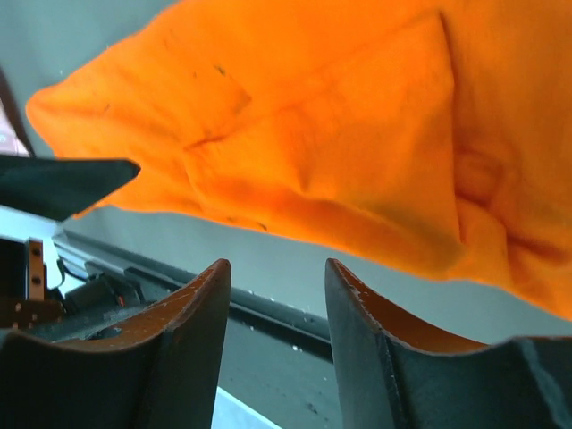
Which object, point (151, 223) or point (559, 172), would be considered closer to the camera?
point (559, 172)

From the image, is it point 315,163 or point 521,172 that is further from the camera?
point 315,163

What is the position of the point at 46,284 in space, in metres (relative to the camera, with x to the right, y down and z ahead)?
(-0.152, 0.043, 0.221)

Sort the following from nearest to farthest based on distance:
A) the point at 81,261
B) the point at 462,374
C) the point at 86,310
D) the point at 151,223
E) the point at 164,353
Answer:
1. the point at 462,374
2. the point at 164,353
3. the point at 151,223
4. the point at 86,310
5. the point at 81,261

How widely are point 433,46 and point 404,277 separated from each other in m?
0.118

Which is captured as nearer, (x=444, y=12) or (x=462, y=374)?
(x=462, y=374)

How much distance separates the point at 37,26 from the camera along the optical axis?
388 mm

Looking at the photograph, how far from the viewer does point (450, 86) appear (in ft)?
0.411

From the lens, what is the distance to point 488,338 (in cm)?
17.4

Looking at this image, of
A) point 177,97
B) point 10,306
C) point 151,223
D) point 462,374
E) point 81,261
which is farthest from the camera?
point 81,261

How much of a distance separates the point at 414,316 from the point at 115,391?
68 mm

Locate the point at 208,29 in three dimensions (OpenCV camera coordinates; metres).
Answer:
(-0.043, -0.104, 0.192)

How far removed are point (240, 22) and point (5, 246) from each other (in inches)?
7.75

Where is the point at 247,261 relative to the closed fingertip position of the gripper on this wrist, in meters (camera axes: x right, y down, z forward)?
(-0.028, 0.016, 0.141)

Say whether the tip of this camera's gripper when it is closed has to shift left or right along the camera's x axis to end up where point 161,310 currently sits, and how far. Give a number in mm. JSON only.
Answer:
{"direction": "left", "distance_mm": 28}

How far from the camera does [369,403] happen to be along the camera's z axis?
0.075m

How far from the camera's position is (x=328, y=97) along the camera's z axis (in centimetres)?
15.8

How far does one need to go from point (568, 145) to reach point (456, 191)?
1.55 inches

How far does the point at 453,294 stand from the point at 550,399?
6.34 inches

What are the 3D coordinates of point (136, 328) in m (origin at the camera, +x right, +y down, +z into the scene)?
(-0.033, 0.024, 0.076)

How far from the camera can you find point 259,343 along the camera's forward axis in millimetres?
323

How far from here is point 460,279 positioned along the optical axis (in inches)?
6.78

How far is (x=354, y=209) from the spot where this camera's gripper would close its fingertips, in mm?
47

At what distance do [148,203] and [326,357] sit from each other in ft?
0.715

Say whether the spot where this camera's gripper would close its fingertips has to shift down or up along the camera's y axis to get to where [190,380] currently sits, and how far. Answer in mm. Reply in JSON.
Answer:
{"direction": "down", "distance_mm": 19}

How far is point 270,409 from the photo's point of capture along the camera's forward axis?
13.91 inches

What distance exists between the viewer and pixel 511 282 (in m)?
0.137
